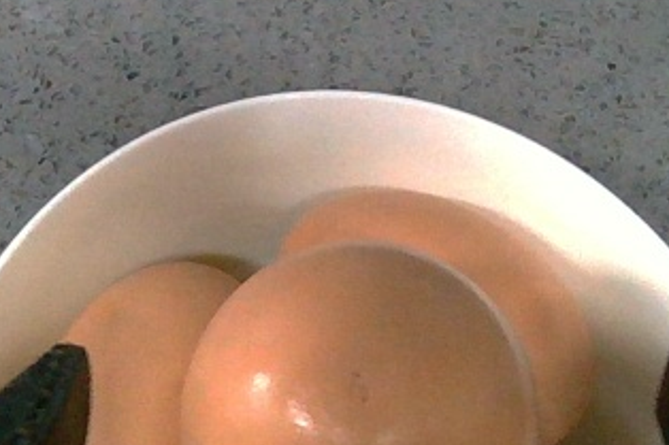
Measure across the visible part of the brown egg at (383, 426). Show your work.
True size ≈ 3.9 cm
Edge pixels: (184, 426), (535, 426)
Size in the image = 535 - 184 = 351 px
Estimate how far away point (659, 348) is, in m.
0.132
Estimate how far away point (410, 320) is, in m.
0.089
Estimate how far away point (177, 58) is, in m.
0.209
